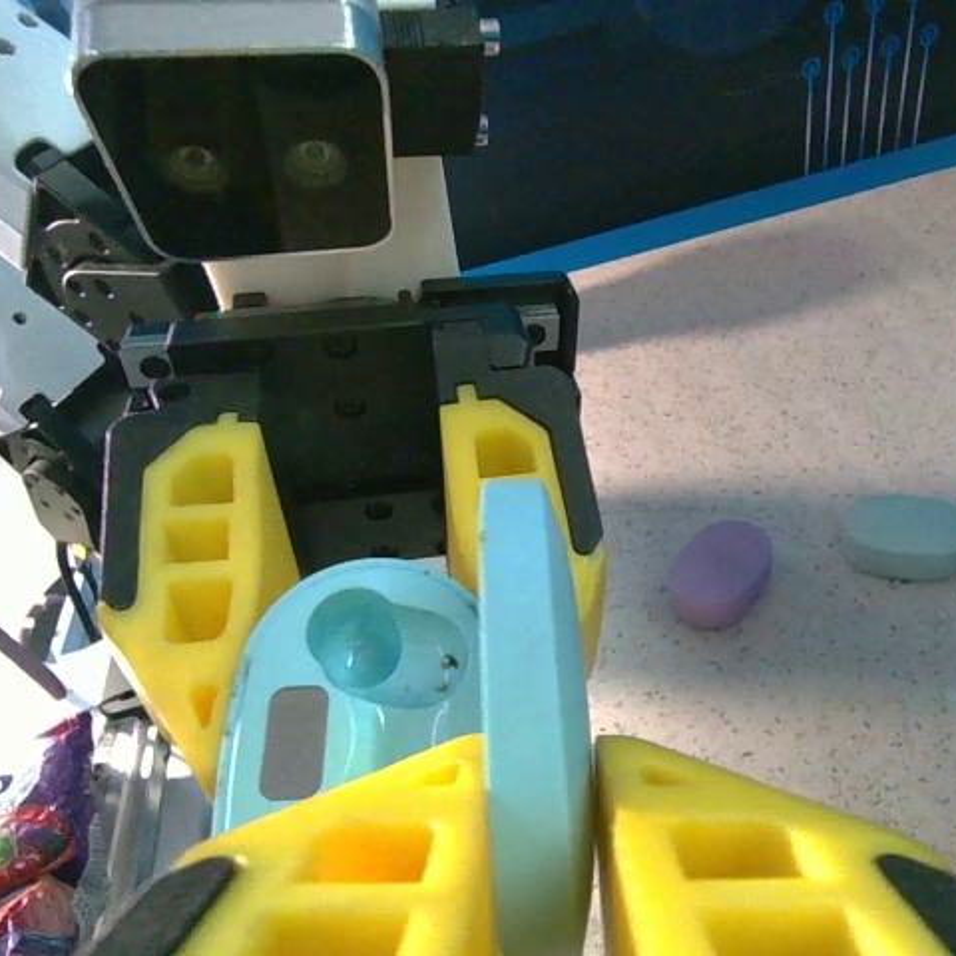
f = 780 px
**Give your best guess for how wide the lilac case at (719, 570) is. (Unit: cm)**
4 cm

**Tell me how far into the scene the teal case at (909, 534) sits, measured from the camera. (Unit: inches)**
15 in

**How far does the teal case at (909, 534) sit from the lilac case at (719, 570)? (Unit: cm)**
9 cm

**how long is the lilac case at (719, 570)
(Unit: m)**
0.06 m

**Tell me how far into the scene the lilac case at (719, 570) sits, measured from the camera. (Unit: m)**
0.38 m

